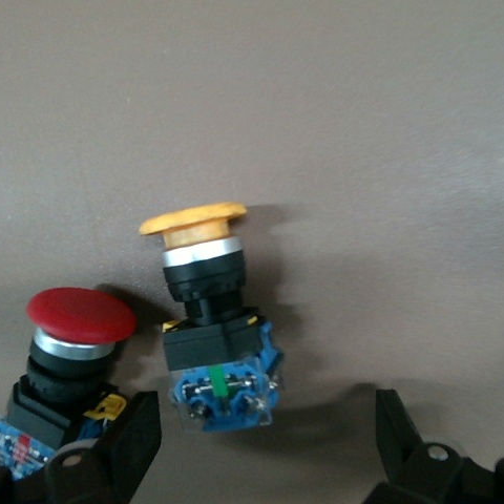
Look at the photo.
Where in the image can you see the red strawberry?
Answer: The camera can't see the red strawberry from here.
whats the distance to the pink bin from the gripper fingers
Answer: I'd need a view that shows the pink bin, and this one doesn't.
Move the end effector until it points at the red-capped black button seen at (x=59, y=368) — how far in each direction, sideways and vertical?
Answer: left by 77 mm, then up by 18 mm
